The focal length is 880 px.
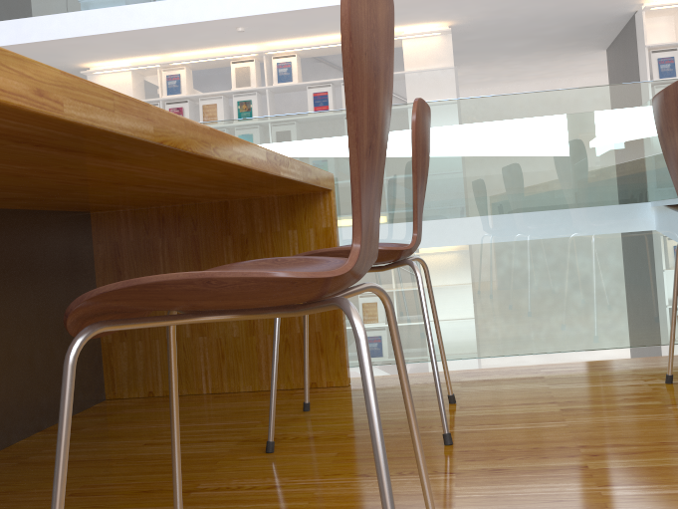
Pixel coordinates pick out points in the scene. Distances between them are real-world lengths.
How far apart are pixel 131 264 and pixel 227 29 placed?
18.4ft

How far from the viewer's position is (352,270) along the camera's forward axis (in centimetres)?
88

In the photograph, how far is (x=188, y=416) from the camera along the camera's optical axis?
7.37 ft

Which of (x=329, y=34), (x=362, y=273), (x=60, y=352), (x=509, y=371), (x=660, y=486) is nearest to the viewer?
(x=362, y=273)

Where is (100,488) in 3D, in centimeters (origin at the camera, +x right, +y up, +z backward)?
(-44, -43, -162)

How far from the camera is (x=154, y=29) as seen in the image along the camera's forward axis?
7583 millimetres

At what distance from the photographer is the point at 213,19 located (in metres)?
7.44

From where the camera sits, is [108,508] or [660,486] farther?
[108,508]

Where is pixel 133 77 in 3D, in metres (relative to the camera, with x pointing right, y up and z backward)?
(-2.07, 1.79, -8.88)

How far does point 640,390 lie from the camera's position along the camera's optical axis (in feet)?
6.93

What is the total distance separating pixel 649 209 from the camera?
2.56 meters

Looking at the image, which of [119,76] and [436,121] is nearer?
[436,121]

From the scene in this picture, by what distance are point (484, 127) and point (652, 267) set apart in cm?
63

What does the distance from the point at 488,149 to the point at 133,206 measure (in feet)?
3.41

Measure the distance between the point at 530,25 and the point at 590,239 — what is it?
6.56 meters

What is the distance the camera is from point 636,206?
101 inches

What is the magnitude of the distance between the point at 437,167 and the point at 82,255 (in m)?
1.06

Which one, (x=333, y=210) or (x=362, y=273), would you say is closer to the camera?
(x=362, y=273)

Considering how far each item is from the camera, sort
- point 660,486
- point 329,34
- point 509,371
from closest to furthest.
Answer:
point 660,486 → point 509,371 → point 329,34

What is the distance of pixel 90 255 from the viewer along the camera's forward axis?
257 cm

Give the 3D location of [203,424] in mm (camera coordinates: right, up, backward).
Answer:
(-326, -410, -2130)

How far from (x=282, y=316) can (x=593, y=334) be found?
70.8 inches

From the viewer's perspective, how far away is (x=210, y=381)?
2560mm
